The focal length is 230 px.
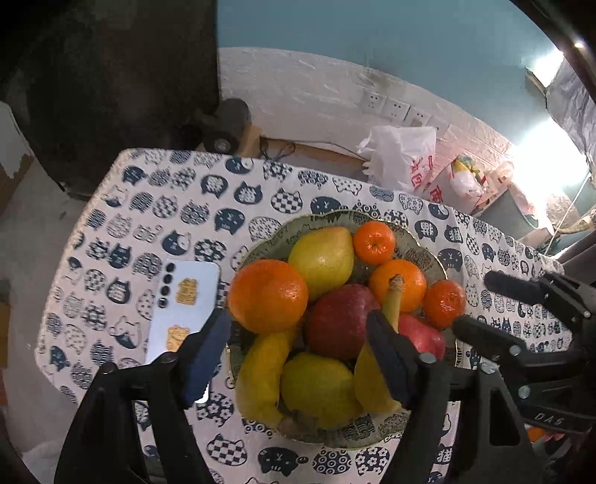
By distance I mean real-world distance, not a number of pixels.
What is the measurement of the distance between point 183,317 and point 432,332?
25.4cm

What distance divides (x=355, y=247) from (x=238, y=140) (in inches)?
23.43

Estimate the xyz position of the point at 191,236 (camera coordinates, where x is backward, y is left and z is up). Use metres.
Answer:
(-0.271, 0.135, 0.020)

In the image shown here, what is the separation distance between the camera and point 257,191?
301 mm

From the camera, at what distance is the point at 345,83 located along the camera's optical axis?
59.0 cm

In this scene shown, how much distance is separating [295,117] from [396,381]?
0.870m

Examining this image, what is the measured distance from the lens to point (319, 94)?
643 mm

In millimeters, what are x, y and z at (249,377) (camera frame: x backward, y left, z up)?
(-149, 35, -94)

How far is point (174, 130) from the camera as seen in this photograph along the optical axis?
0.527 m

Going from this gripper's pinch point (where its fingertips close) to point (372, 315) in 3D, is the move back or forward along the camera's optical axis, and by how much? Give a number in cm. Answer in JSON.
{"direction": "back", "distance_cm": 2.3}

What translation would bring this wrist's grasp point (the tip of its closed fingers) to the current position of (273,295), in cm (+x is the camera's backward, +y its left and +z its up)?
(-4.2, 1.7, 0.1)

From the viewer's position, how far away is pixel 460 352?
0.212 m

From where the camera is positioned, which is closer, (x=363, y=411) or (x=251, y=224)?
(x=363, y=411)

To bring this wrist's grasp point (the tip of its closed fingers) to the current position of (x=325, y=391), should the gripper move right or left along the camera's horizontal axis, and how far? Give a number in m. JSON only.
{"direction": "right", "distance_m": 0.024}

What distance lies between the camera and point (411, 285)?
211mm

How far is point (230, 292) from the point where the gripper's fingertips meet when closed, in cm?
7.2

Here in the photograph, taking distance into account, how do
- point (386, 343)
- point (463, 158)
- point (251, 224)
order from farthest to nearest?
point (463, 158) → point (251, 224) → point (386, 343)

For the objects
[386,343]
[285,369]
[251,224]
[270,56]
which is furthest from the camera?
[270,56]

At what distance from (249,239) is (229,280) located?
5.8cm

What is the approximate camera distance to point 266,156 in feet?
2.763

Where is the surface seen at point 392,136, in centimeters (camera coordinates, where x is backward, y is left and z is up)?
(-59.8, -29.8, 35.7)

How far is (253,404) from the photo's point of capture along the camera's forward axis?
125 millimetres

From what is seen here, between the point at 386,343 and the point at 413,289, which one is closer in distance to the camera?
the point at 386,343

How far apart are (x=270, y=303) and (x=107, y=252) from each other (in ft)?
0.833

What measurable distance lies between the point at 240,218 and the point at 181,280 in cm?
10.9

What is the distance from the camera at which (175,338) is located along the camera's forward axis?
0.208m

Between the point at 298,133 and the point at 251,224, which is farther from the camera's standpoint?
the point at 298,133
